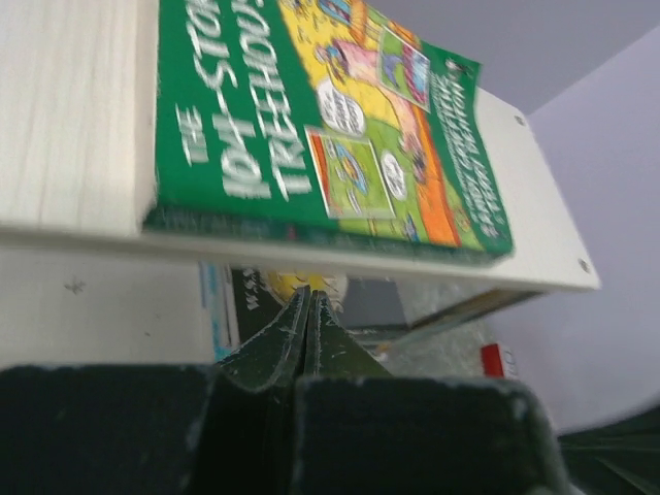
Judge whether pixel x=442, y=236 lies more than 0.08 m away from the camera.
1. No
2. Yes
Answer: 2.
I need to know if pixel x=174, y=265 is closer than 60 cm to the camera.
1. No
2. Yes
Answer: 2.
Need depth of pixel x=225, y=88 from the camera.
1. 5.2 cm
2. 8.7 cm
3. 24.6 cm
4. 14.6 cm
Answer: 4.
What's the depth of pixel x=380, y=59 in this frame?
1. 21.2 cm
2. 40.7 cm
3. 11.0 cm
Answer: 1.
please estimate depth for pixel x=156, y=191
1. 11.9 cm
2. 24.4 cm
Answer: 1.
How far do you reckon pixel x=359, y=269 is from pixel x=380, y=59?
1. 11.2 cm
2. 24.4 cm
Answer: 1.
